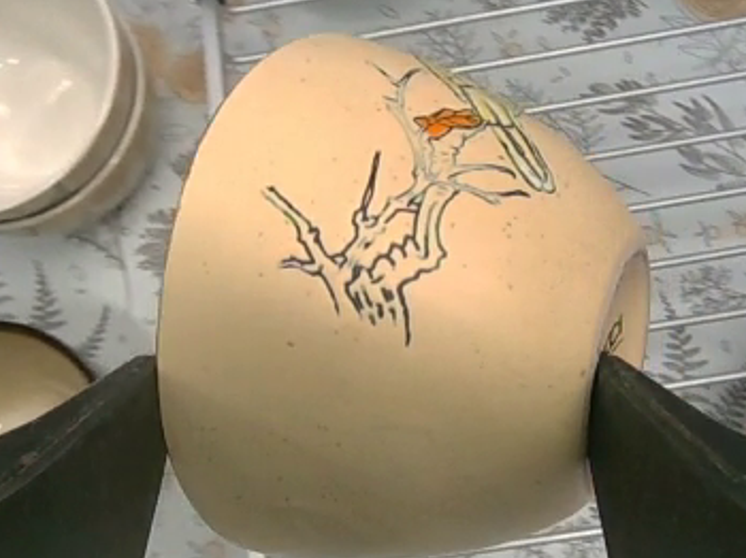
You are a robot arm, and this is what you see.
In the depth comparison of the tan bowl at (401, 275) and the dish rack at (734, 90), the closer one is the tan bowl.
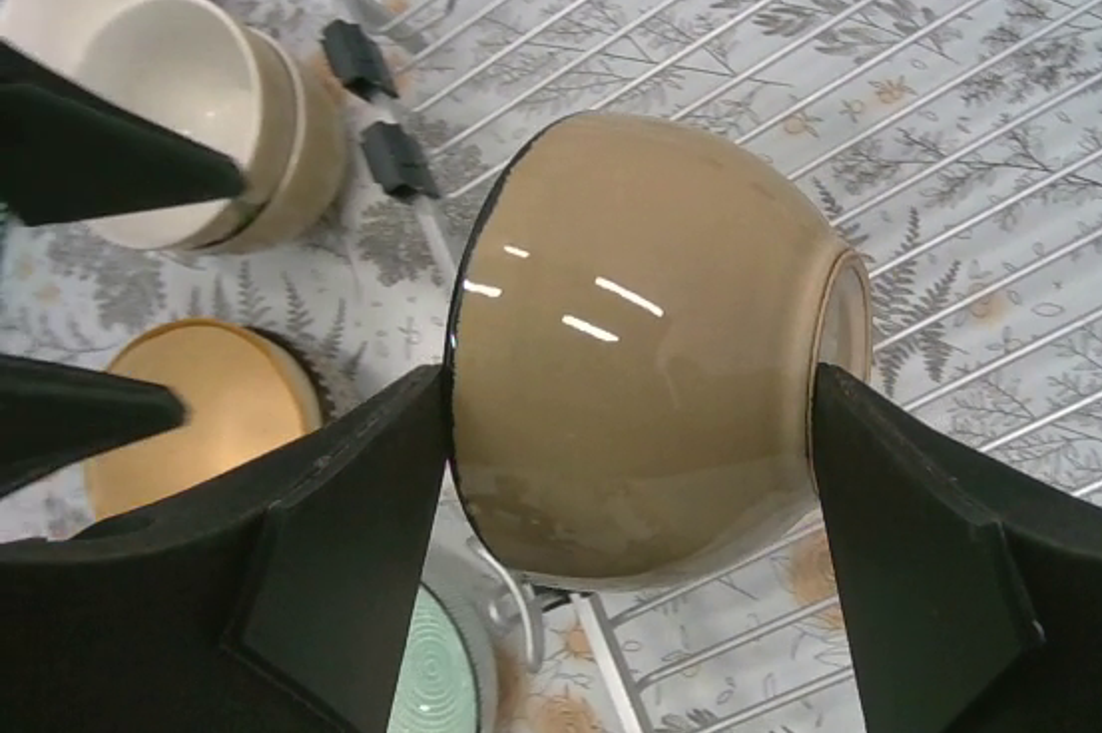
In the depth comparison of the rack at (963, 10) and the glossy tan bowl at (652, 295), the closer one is the glossy tan bowl.
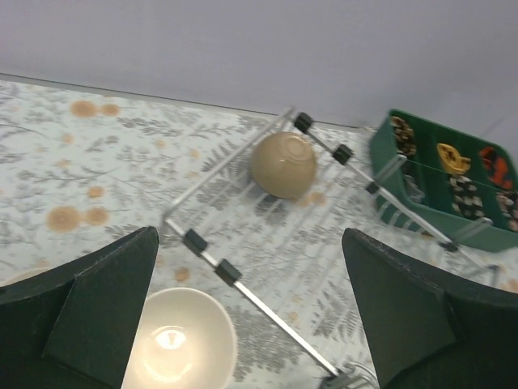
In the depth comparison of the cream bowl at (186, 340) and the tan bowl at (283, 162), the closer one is the cream bowl.
